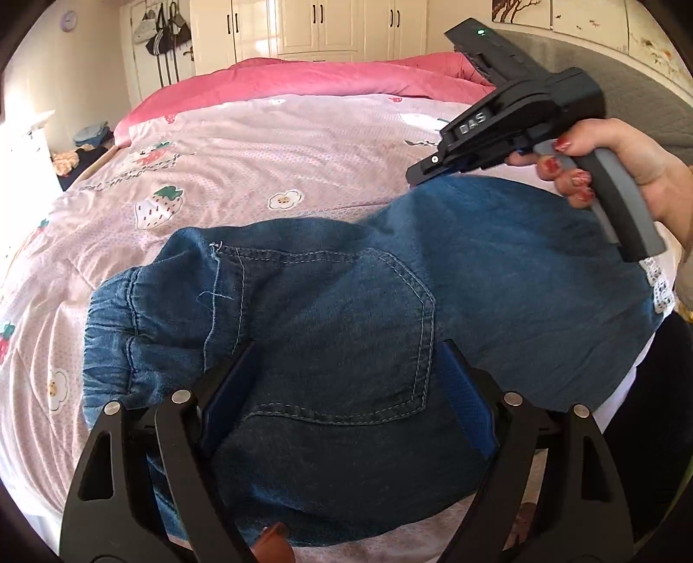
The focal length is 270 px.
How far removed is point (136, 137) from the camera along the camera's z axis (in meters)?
0.510

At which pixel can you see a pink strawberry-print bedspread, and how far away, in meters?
[259,151], 0.317 meters

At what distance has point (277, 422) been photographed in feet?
0.297

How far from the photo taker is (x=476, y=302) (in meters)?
0.132

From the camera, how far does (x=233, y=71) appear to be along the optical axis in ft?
1.946

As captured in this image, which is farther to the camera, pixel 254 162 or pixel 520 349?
pixel 254 162

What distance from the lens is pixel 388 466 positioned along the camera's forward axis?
8.3 cm

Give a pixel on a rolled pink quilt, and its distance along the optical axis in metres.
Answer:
(302, 80), 0.562 metres

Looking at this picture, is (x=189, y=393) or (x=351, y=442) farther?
(x=351, y=442)

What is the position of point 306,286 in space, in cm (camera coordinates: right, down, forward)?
(-1.9, 0.5, 12.7)

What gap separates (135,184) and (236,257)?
32.5 centimetres

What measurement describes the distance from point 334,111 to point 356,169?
0.922 ft

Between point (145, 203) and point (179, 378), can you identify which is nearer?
point (179, 378)

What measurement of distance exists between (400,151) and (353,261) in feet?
0.834

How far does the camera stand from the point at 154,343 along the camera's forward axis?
3.99 inches

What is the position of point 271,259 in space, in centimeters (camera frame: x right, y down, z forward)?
(-3.6, -0.8, 12.8)

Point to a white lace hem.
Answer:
[660, 282]

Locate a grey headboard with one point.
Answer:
(650, 87)

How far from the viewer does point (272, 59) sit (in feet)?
3.613

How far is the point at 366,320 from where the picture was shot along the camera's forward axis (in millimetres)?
119

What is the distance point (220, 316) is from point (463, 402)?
0.105 meters
